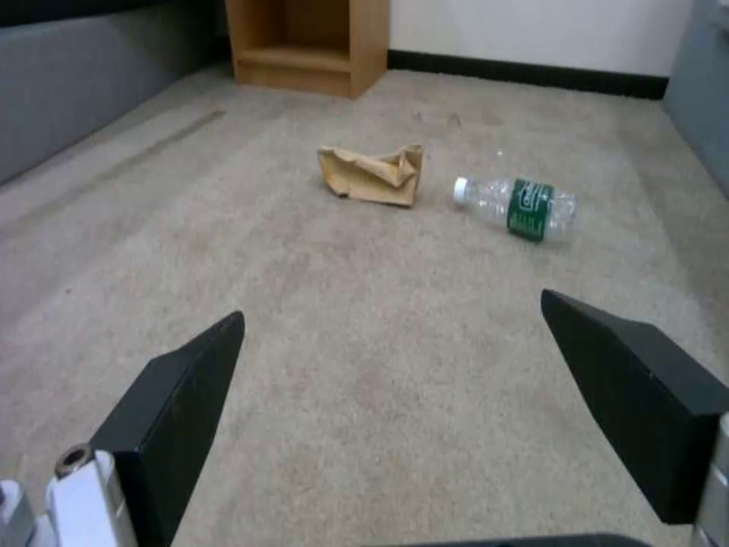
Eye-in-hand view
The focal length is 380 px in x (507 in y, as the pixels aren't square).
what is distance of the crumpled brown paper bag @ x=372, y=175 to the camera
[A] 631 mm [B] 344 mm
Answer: [A] 631 mm
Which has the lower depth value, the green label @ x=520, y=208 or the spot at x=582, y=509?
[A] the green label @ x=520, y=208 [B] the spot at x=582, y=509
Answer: [B] the spot at x=582, y=509
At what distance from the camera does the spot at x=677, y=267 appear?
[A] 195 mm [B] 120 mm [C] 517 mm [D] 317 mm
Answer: [C] 517 mm
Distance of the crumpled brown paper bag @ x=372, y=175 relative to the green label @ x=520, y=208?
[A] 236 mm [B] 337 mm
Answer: [A] 236 mm
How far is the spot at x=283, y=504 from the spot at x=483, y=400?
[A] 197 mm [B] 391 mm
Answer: [A] 197 mm
